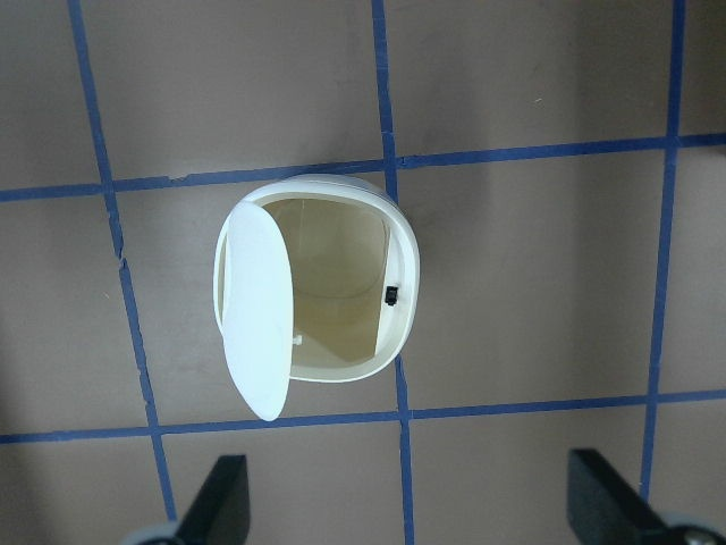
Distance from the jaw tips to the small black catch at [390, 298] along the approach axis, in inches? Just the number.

7.0

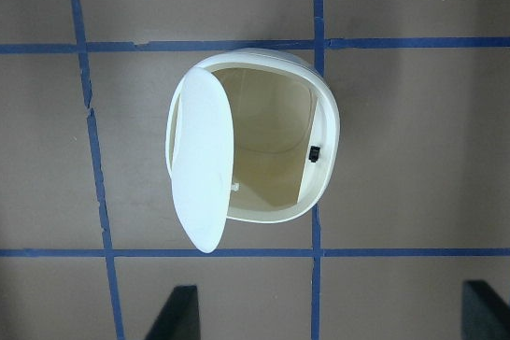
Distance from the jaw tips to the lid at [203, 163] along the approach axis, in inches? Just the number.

4.7

